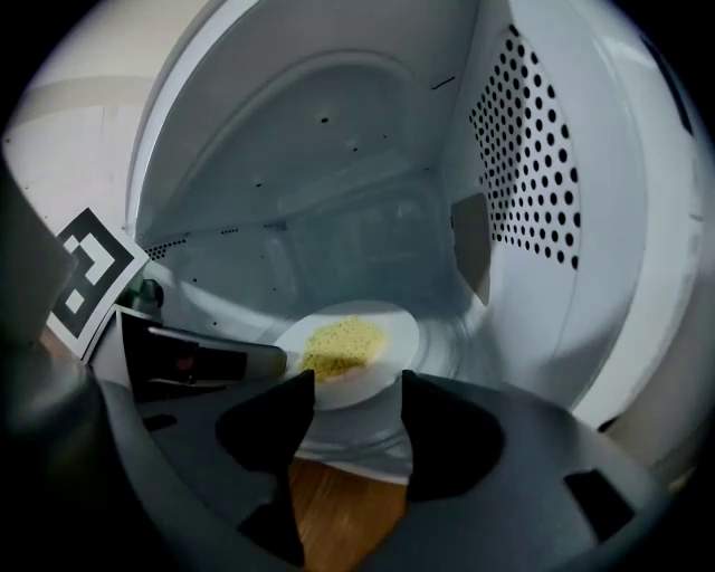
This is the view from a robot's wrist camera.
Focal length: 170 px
Question: Which of these two is further from the camera: pixel (370, 219), pixel (381, 142)?
Answer: pixel (370, 219)

Question: Compare the depth of pixel (486, 186) and pixel (409, 183). Which is farther?
Answer: pixel (409, 183)

Question: Given pixel (234, 333) and pixel (454, 308), return the one closer to the camera.
Answer: pixel (454, 308)

